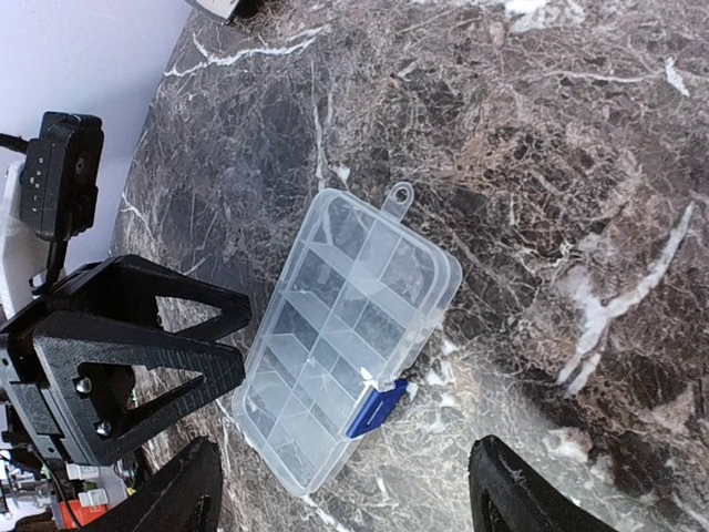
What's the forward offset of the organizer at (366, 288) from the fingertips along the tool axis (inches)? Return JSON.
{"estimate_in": 2.5}
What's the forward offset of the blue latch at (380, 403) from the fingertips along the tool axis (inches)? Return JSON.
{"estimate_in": 1.4}
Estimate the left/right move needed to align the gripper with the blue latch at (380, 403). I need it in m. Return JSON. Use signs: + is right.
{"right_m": 0.013}
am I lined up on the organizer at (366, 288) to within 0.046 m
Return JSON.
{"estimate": true}
